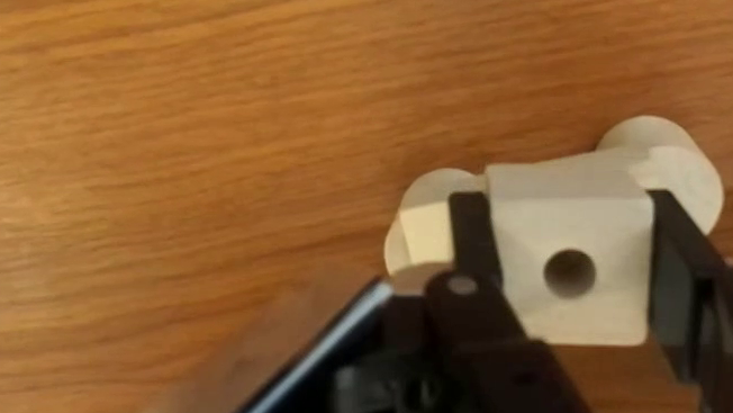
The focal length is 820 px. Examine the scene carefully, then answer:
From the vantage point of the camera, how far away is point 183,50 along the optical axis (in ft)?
0.785

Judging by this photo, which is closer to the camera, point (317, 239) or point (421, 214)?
point (421, 214)

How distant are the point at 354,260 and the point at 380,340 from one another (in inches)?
5.01

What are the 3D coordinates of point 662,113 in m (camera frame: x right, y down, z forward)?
(0.080, -0.025, 0.217)

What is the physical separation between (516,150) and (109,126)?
0.121 meters

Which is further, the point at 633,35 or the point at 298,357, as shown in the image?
the point at 633,35

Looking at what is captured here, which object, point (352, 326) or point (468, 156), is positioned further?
point (468, 156)

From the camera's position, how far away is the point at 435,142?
0.233 m

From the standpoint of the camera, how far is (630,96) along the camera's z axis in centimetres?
21.8

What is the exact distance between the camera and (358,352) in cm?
11.8

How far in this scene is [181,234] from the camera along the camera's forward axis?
259 millimetres

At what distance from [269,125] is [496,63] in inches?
2.69

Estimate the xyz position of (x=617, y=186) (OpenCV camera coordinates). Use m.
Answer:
(0.052, -0.004, 0.165)

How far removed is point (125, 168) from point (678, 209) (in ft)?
0.546

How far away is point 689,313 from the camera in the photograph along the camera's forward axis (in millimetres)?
135

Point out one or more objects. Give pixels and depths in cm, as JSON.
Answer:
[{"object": "sharper brown wood-grain tabletop", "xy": [219, 9], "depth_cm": 23.3}]

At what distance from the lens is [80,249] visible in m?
0.268

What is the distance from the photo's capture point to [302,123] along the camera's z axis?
23.9cm
